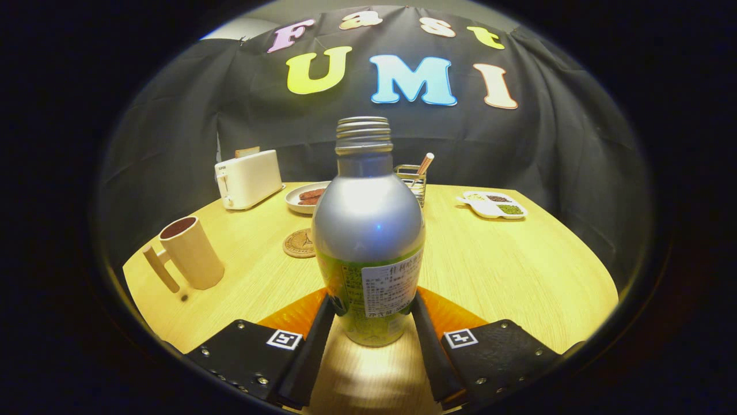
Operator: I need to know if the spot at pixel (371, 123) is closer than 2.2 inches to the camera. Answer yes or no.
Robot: No
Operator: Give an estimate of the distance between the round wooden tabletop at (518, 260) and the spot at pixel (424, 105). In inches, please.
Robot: Approximately 24 inches.
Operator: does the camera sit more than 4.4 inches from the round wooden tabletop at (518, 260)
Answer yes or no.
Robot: Yes
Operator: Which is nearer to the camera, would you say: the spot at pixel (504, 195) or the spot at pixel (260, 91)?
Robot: The spot at pixel (504, 195) is nearer.
